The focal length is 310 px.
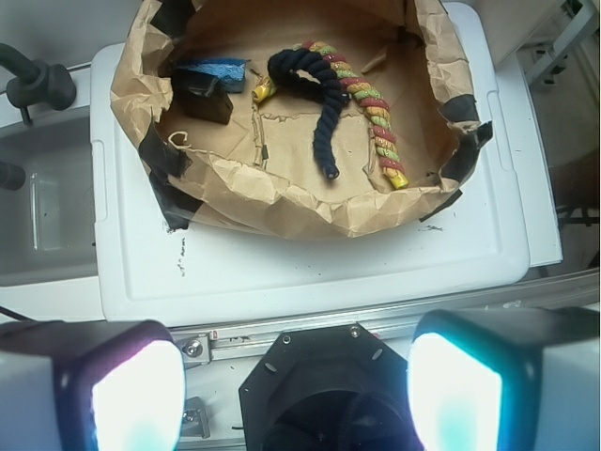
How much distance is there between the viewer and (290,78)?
0.956 ft

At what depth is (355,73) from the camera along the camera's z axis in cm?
30.6

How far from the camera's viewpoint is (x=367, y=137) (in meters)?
0.30

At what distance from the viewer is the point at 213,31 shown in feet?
1.00

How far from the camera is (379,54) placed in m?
0.30

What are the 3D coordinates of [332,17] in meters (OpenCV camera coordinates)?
(0.049, -0.218, 0.307)

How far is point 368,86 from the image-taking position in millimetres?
294

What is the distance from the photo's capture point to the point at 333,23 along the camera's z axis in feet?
1.02

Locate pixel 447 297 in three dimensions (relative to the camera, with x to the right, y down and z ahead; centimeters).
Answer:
(16.1, 6.7, 30.2)

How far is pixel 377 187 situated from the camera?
0.29 meters
